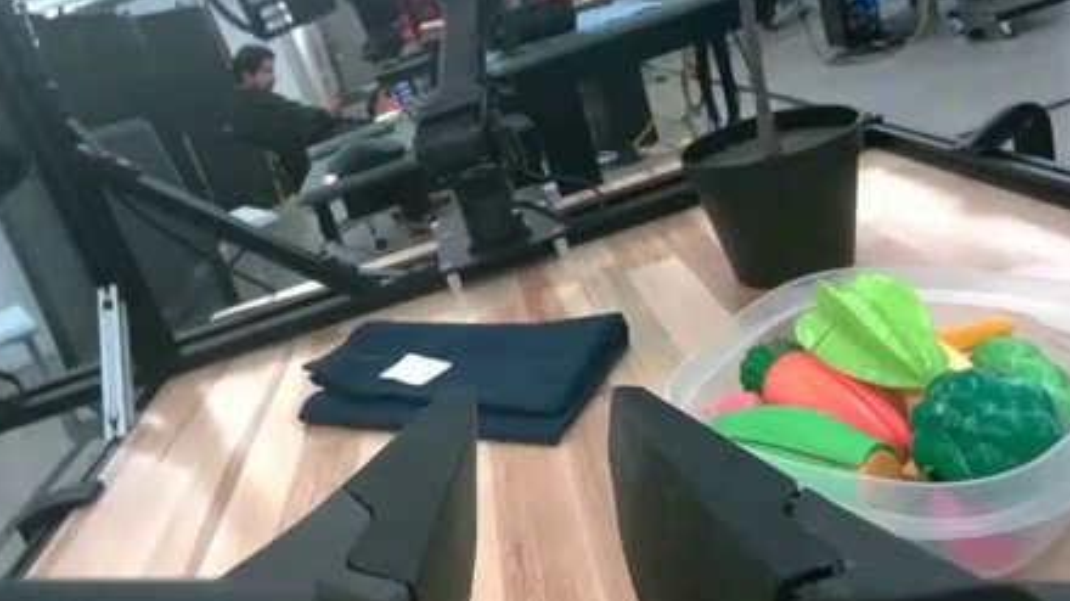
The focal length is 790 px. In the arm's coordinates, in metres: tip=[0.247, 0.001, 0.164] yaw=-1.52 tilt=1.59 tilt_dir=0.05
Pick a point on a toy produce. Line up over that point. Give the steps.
Toy produce: at (798, 434)
Spot straight below the gripper: below the picture
Error right in the picture ≈ 0.085 m
Error up in the picture ≈ 0.181 m
Picture right, in the arm's axes = (cos(yaw), sin(yaw)) = (cos(-1.52), sin(-1.52)) = (0.051, -0.999)
Picture up, in the arm's axes = (-sin(yaw), cos(yaw)) = (0.999, 0.051)
Move = error right × picture right + error up × picture up = 0.085 × (0.051, -0.999) + 0.181 × (0.999, 0.051) = (0.185, -0.076) m
Goal = tip + move = (0.247, 0.001) + (0.185, -0.076) = (0.432, -0.075) m
Distance to move = √(0.185² + (-0.076)²) = 0.200 m
Lined up before moving (within 0.02 m)? 0.200 ≥ 0.02, so no
